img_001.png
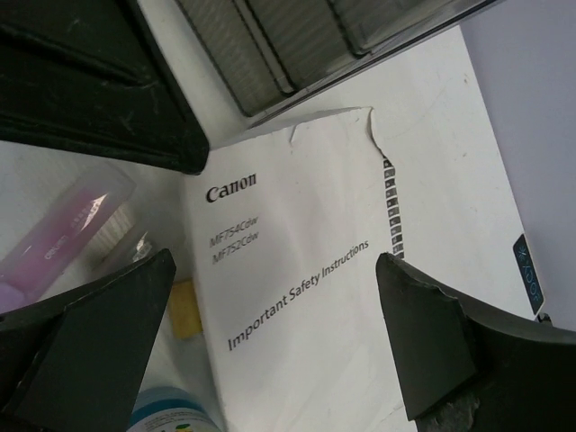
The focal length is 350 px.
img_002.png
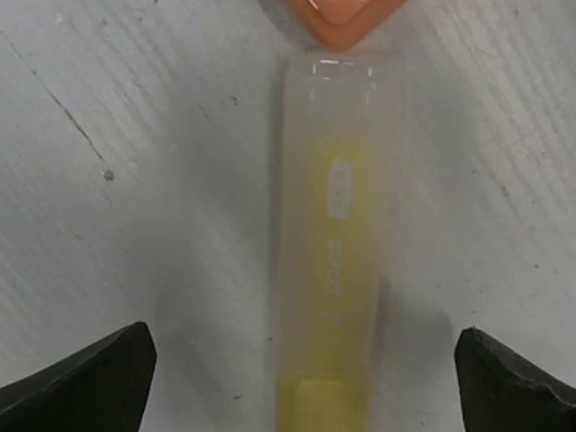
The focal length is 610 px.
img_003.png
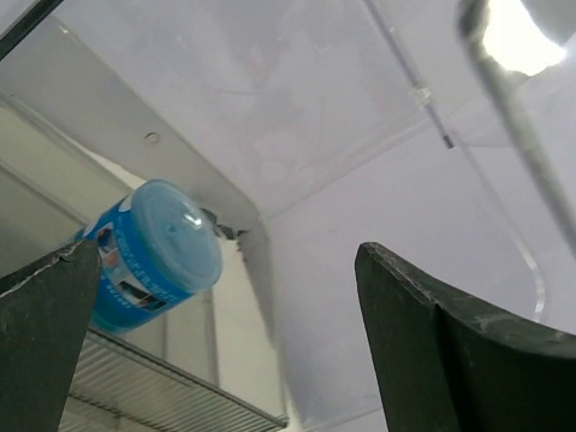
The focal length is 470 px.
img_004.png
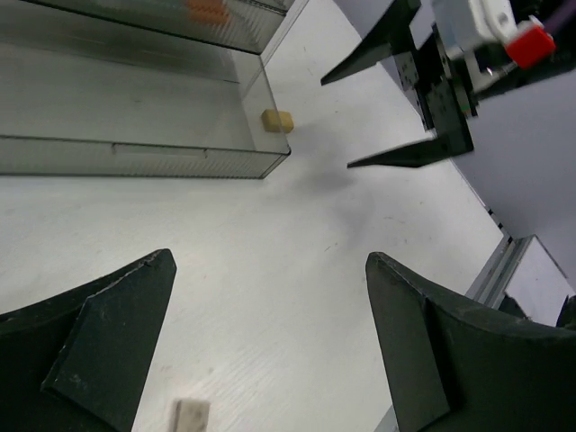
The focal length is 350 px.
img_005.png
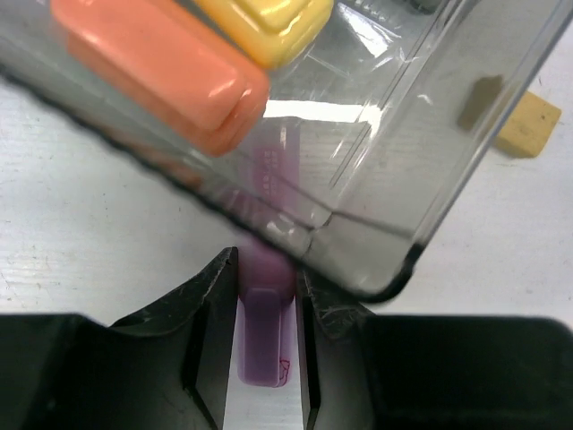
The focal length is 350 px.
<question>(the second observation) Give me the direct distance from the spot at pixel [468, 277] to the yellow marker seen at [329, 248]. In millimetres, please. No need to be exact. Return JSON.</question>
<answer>{"value_mm": 38}</answer>
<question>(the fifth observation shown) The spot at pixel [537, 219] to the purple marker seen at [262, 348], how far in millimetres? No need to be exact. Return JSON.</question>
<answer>{"value_mm": 135}</answer>
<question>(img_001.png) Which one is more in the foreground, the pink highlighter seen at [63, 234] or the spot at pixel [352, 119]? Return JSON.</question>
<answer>{"value": "pink highlighter seen at [63, 234]"}</answer>
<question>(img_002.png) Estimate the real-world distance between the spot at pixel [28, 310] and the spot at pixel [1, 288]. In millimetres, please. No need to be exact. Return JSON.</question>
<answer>{"value_mm": 8}</answer>
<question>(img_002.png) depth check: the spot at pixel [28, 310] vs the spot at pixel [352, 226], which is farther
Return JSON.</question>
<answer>{"value": "spot at pixel [28, 310]"}</answer>
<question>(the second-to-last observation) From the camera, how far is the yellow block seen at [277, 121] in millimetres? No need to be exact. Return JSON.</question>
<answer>{"value_mm": 348}</answer>
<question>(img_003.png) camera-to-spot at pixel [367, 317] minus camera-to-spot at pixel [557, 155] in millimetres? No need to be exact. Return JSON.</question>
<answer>{"value_mm": -502}</answer>
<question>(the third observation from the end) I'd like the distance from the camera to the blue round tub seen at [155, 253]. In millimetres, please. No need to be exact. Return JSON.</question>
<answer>{"value_mm": 222}</answer>
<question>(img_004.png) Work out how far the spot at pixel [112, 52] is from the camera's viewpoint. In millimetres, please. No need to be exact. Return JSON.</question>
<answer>{"value_mm": 332}</answer>
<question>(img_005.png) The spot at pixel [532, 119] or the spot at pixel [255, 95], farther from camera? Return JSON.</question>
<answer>{"value": "spot at pixel [532, 119]"}</answer>
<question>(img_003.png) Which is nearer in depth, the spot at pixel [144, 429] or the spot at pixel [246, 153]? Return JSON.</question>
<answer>{"value": "spot at pixel [144, 429]"}</answer>
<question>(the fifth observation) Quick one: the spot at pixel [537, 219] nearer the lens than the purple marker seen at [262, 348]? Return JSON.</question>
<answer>{"value": false}</answer>
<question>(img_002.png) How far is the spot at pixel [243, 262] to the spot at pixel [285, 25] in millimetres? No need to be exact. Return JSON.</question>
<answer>{"value_mm": 56}</answer>
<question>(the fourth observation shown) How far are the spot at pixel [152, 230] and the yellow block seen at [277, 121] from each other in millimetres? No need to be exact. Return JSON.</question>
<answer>{"value_mm": 159}</answer>
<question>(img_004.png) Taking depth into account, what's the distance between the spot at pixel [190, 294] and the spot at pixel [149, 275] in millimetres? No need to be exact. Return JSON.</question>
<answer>{"value_mm": 163}</answer>
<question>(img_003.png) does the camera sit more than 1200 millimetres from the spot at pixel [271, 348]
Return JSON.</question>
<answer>{"value": false}</answer>
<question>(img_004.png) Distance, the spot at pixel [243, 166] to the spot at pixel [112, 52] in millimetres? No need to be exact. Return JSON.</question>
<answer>{"value_mm": 166}</answer>
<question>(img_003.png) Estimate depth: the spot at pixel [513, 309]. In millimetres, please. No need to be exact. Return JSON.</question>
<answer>{"value_mm": 617}</answer>
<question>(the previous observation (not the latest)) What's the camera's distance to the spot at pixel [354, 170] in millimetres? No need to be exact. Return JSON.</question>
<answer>{"value_mm": 452}</answer>
